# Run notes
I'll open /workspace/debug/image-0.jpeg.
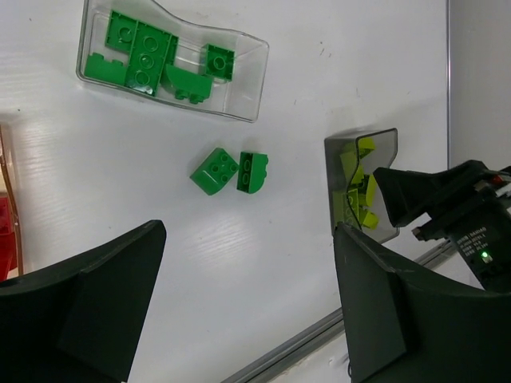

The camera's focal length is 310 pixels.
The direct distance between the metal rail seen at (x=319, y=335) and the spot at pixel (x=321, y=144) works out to 310 mm.
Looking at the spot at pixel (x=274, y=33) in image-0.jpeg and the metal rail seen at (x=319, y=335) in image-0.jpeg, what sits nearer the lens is the spot at pixel (x=274, y=33) in image-0.jpeg.
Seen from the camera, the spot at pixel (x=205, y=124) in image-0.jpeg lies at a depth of 354 mm.
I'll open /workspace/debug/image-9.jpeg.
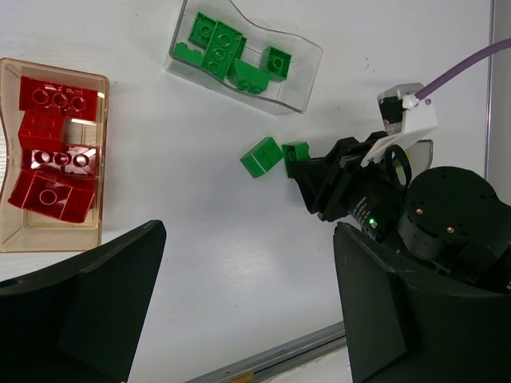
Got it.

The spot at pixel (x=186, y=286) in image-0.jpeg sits 376 mm from the camera.
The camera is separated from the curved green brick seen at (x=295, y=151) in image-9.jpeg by 403 mm.
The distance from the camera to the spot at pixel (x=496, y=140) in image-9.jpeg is 626 mm.
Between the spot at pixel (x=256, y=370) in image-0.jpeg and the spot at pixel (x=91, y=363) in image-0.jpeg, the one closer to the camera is the spot at pixel (x=91, y=363) in image-0.jpeg.
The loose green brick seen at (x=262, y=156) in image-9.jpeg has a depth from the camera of 393 mm.
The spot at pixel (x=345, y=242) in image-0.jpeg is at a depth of 122 mm.
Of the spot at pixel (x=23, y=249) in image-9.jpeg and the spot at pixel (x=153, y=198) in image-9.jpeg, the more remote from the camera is the spot at pixel (x=153, y=198) in image-9.jpeg.
